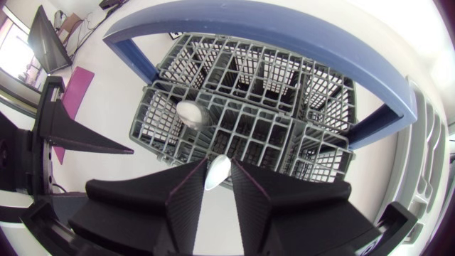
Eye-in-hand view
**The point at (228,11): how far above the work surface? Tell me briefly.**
Its height is 218 millimetres.

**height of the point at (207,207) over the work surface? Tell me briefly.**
It's 0 millimetres up.

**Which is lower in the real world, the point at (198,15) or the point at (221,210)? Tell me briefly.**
The point at (221,210) is lower.

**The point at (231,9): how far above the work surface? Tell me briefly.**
It's 218 millimetres up.

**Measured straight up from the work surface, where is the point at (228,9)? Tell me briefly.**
Its height is 218 millimetres.

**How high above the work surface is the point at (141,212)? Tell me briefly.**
It's 217 millimetres up.

